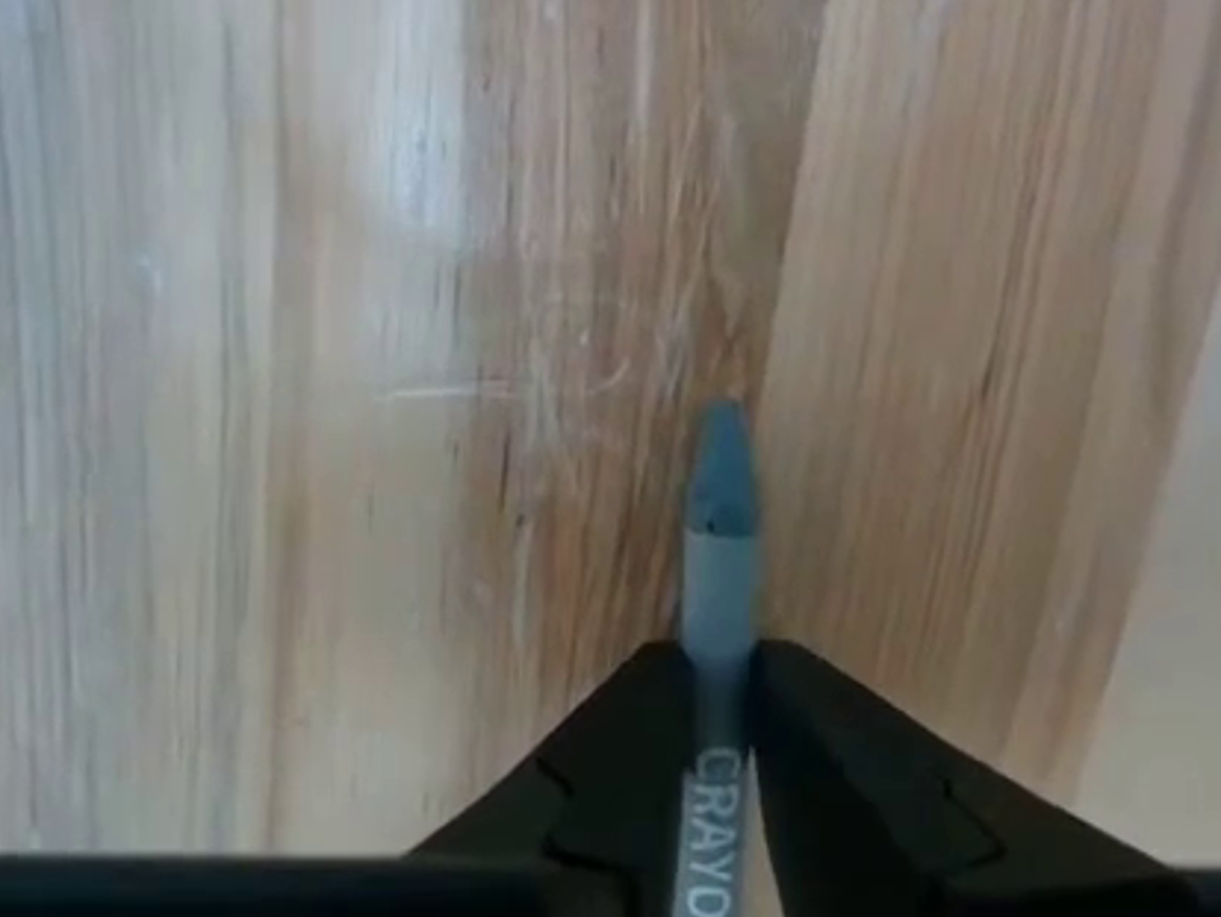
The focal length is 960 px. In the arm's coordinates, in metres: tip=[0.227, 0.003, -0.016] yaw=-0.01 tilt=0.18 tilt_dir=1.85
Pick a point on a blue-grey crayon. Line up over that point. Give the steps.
Blue-grey crayon: at (718, 535)
Going straight down, the gripper lands at: (726, 683)
Error right in the picture ≈ -0.002 m
Error up in the picture ≈ 0.019 m
Picture right, in the arm's axes = (cos(yaw), sin(yaw)) = (cos(-0.01), sin(-0.01)) = (1.000, -0.010)
Picture up, in the arm's axes = (-sin(yaw), cos(yaw)) = (0.010, 1.000)
Move = error right · picture right + error up · picture up = -0.002 · (1.000, -0.010) + 0.019 · (0.010, 1.000) = (-0.002, 0.019) m
New position = tip + move = (0.227, 0.003) + (-0.002, 0.019) = (0.225, 0.022) m
Distance to move = √((-0.002)² + 0.019²) = 0.019 m
Lined up before the move (within 0.02 m)? 0.019 < 0.02, so yes
